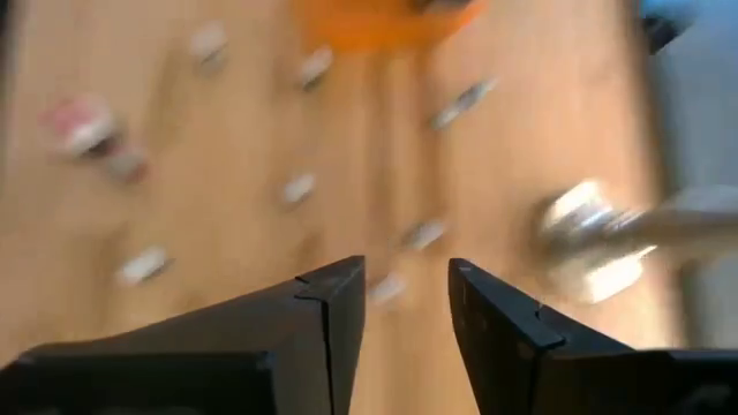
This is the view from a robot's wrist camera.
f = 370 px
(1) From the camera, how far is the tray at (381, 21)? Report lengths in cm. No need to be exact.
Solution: 38 cm
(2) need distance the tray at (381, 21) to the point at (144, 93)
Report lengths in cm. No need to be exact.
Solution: 23 cm
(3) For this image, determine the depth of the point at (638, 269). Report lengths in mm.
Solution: 467 mm
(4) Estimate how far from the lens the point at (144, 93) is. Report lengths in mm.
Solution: 328 mm
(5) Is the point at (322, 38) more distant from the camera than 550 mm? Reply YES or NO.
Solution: NO
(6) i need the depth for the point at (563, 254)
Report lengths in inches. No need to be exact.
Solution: 15 in
